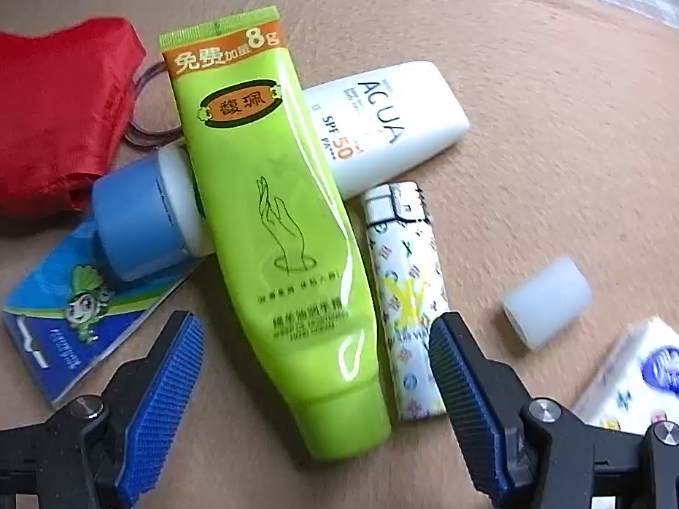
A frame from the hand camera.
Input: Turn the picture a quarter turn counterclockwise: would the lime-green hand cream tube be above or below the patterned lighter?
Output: Below
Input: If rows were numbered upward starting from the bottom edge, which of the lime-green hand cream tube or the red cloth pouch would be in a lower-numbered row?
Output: The lime-green hand cream tube
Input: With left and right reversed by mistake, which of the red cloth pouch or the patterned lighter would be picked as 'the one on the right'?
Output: The red cloth pouch
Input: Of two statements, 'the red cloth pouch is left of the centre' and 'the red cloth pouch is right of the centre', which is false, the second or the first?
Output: The second
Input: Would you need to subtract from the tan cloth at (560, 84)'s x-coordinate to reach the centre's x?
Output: Yes
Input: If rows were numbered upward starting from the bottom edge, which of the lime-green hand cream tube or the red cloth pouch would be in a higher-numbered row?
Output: The red cloth pouch
